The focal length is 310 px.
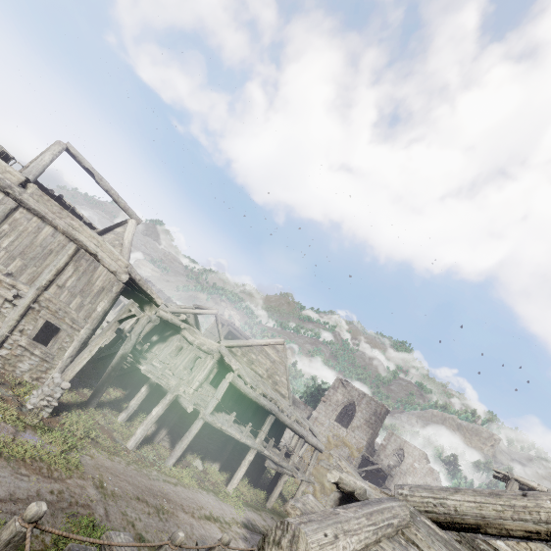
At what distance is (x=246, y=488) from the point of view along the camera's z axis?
19.0m

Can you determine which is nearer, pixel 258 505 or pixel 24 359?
pixel 24 359

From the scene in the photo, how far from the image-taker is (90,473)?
902 cm

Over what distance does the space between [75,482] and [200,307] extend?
2320 centimetres

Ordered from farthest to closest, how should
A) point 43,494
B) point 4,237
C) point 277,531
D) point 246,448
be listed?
point 246,448, point 4,237, point 43,494, point 277,531

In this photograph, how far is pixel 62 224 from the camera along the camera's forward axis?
38.3 feet

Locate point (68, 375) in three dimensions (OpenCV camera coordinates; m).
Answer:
(-7.39, 3.61, 10.68)

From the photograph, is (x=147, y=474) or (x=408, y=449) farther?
(x=408, y=449)

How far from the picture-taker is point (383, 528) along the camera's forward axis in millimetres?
2941

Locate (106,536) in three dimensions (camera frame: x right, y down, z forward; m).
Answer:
(-2.72, 4.20, 4.73)

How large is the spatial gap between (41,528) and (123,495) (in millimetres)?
7431

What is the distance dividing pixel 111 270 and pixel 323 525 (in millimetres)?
13261

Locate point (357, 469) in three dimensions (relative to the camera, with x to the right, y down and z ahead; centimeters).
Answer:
(810, 1948, 3088)

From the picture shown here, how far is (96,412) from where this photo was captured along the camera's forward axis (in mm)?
13288

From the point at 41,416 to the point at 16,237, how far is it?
6215 mm

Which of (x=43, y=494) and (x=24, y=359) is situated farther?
(x=24, y=359)

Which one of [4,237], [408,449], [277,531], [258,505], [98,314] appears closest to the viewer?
[277,531]

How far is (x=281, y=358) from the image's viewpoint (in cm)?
2182

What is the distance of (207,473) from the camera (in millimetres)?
17153

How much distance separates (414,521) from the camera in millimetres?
3513

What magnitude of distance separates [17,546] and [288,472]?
1978 cm

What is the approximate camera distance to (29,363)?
1147 centimetres

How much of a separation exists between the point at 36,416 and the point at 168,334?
1233 cm
